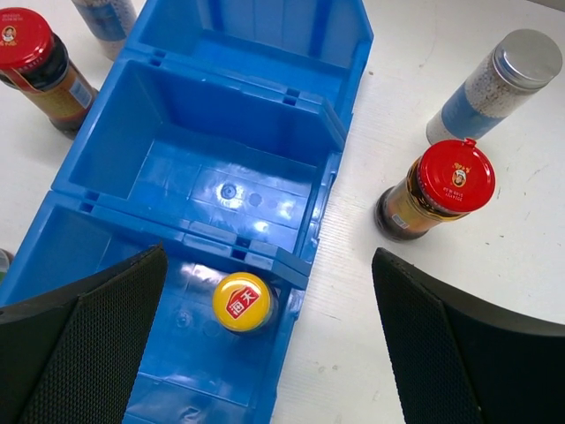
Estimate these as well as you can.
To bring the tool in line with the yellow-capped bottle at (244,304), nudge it left.
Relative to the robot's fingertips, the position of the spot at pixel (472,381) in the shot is lower.
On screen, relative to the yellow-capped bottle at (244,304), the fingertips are higher.
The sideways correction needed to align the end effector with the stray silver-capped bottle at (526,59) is 23 cm to the right.
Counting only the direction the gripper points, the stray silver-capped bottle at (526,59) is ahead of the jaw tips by 23 cm.
